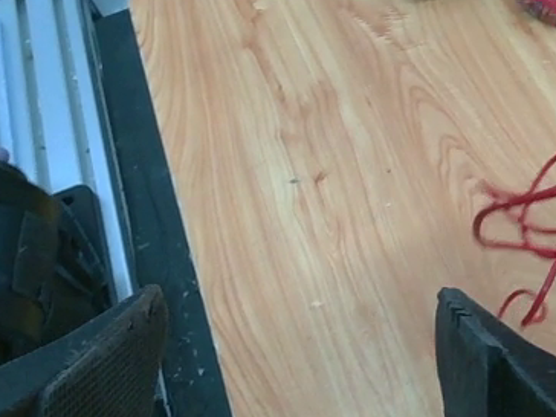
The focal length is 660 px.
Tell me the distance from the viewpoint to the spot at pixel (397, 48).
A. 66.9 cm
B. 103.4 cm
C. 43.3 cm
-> C
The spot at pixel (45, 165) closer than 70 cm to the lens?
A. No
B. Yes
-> B
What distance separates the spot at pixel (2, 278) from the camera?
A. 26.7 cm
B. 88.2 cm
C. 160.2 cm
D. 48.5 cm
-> A
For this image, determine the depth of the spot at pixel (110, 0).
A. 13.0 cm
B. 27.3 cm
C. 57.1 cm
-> C
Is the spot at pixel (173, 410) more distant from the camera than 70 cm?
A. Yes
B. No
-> B
